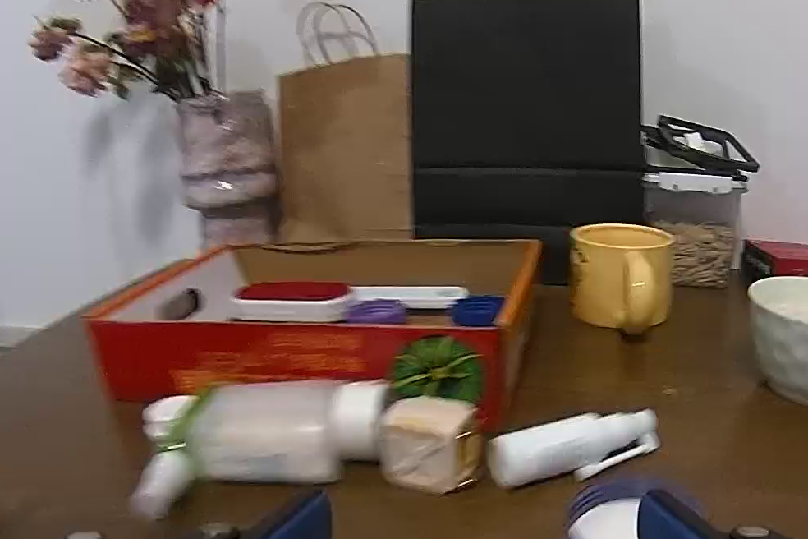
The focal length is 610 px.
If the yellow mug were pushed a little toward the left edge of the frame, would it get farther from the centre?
No
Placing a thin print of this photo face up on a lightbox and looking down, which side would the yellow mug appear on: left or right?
Right
